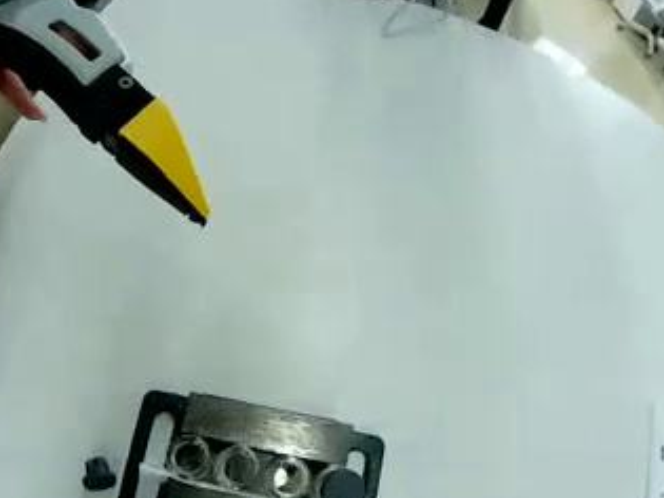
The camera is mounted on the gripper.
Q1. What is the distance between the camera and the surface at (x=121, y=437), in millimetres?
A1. Around 206 millimetres

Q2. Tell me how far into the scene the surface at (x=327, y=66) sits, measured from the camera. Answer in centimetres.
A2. Around 39.8 centimetres

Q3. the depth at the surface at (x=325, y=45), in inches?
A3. Around 16.4 inches

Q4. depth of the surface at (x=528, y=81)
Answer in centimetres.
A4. Around 48.1 centimetres

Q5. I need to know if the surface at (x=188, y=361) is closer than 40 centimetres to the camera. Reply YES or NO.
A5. YES

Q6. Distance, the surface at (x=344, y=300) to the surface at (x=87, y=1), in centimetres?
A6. Around 76.5 centimetres

